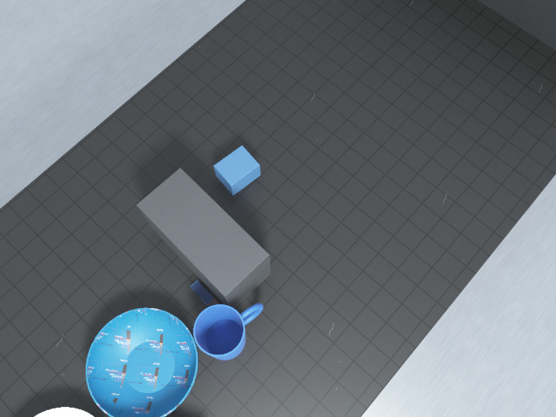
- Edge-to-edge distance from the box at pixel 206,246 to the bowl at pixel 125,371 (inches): 2.8
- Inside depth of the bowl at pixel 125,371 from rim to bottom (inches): 2.2
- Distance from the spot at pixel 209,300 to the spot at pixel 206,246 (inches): 5.0
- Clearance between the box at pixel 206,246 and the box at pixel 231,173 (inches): 2.1
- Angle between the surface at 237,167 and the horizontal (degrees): 0
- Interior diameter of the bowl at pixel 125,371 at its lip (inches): 6.6
